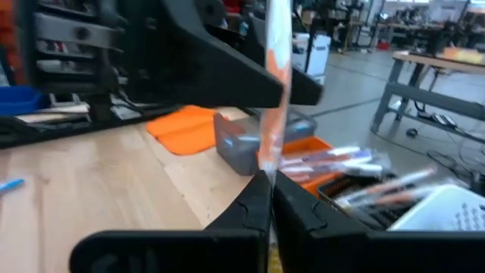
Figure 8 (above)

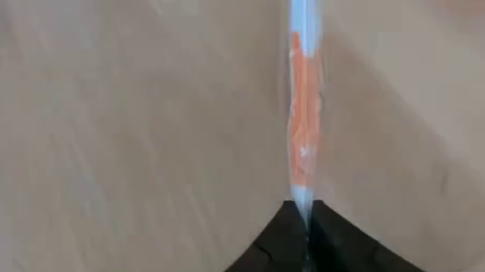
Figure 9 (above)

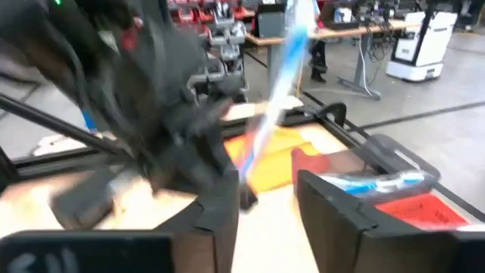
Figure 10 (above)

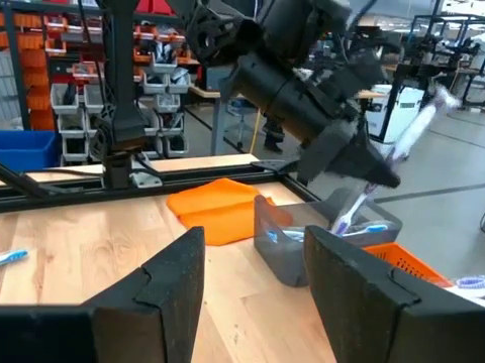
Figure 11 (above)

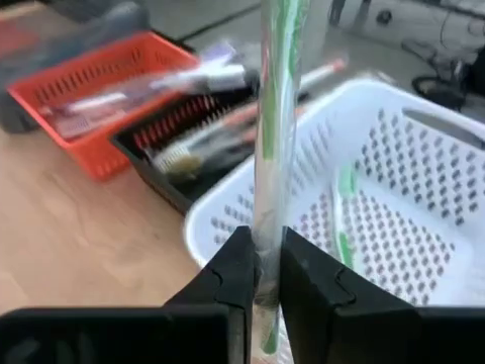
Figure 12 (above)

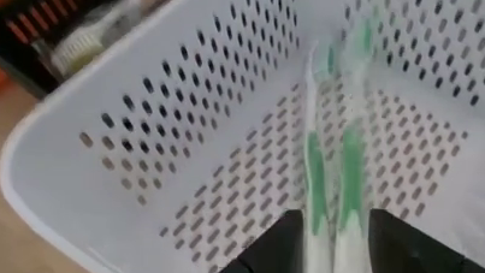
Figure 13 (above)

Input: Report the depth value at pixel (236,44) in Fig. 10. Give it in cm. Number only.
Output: 205.9
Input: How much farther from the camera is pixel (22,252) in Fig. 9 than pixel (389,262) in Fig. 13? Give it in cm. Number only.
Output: 5.5
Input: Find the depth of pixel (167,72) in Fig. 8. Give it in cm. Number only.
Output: 12.7
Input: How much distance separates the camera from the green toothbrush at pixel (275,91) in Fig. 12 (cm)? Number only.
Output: 8.8
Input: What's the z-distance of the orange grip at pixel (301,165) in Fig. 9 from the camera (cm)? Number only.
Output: 13.9
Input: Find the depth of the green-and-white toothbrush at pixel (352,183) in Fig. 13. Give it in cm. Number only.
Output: 20.4
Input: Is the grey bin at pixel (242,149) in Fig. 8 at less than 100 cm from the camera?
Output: Yes
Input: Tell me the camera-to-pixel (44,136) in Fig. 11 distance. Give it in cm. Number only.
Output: 211.8
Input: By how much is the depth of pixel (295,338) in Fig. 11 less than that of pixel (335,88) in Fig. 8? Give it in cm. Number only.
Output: 358.3
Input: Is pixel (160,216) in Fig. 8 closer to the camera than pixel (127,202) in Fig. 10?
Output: Yes
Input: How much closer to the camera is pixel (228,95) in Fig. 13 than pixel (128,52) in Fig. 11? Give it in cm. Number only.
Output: 30.2
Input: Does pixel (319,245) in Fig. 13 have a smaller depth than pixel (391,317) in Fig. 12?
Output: No
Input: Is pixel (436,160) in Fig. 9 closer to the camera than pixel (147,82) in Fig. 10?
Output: Yes
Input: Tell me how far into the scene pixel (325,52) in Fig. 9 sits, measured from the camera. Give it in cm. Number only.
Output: 16.7
